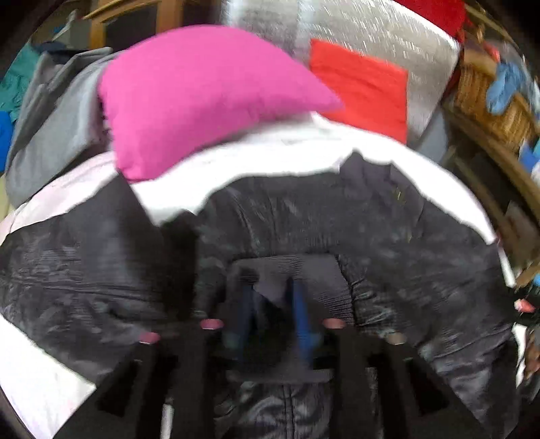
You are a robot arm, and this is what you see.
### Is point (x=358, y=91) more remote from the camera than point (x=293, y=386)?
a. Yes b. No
a.

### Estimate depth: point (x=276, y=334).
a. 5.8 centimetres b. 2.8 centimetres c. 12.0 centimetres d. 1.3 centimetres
c.

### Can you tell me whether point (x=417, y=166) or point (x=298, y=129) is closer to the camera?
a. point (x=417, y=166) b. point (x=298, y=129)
b.

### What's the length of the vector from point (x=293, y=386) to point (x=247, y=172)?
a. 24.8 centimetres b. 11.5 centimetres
a.

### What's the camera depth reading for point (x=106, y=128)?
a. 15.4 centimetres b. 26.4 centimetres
b.

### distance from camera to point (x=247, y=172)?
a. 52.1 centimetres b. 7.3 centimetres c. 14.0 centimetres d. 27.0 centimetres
d.

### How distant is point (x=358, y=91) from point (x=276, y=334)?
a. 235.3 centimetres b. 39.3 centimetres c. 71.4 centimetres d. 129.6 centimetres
c.

